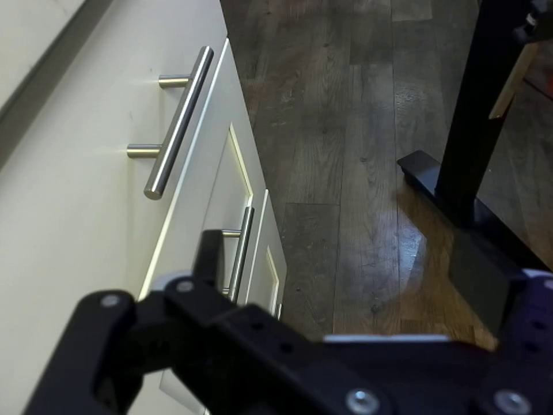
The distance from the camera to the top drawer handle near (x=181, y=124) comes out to 29.8 cm.
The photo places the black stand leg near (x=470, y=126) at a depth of 82.8 cm.
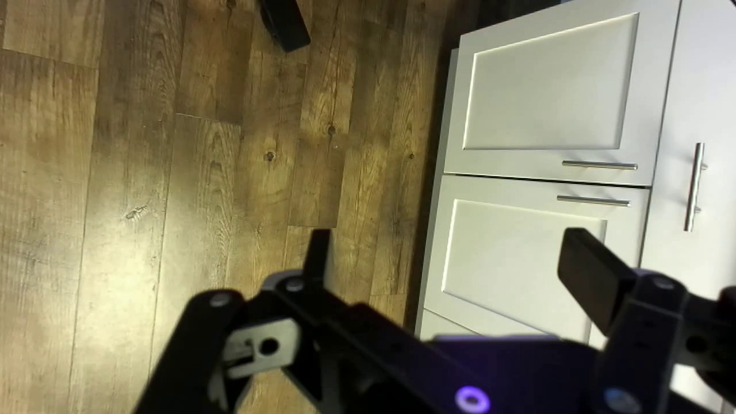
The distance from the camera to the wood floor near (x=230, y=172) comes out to 106.0 cm.
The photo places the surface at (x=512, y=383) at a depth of 8.4 cm.
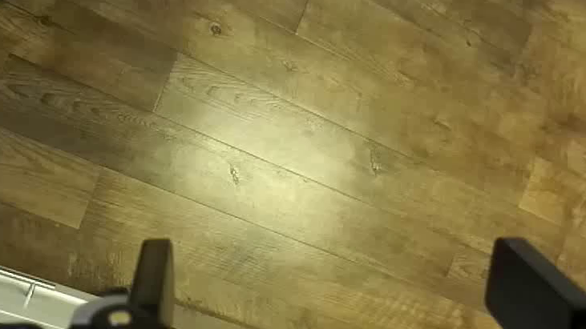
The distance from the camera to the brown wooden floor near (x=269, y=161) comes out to 143.9 cm.
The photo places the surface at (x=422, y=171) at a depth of 160.5 cm.
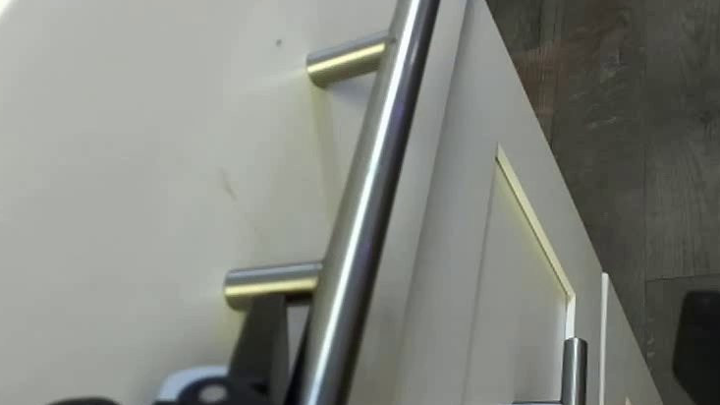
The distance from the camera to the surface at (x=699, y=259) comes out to 97.7 cm.
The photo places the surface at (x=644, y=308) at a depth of 96.7 cm.
